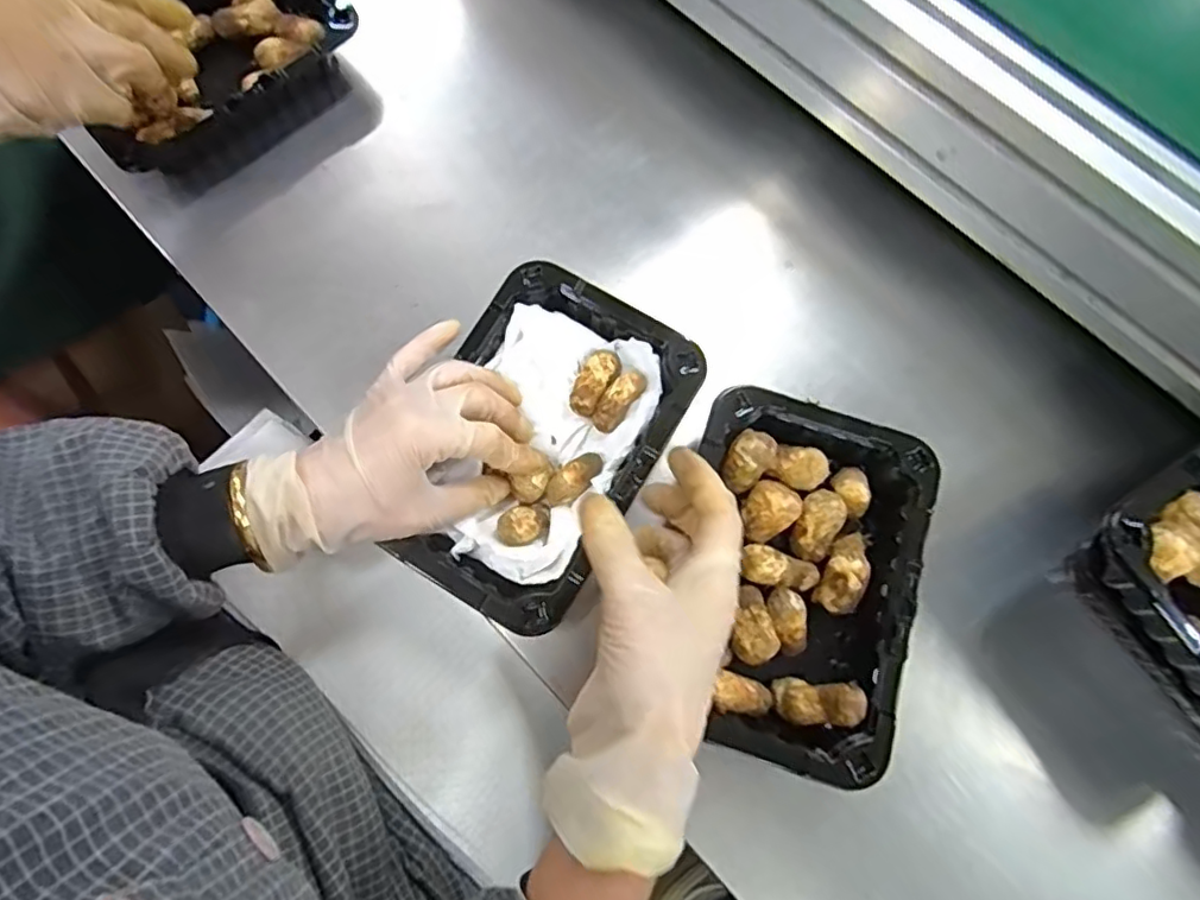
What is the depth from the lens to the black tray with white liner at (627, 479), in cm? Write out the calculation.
Edge pixels: (625, 302), (451, 595)
Actual size across the view ~ 19.2 cm
Size in pixels = sqrt((625 - 451)**2 + (595 - 302)**2) = 341 px
Focal length ~ 690 px
Depth = focal length * actual size / size in pixels = 690 * 19.2 / 341 = 38.9 cm
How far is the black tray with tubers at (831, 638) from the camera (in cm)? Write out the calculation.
Edge pixels: (826, 408), (762, 760)
Actual size across the view ~ 19.5 cm
Size in pixels = sqrt((826 - 762)**2 + (760 - 408)**2) = 358 px
Depth = focal length * actual size / size in pixels = 690 * 19.5 / 358 = 37.6 cm
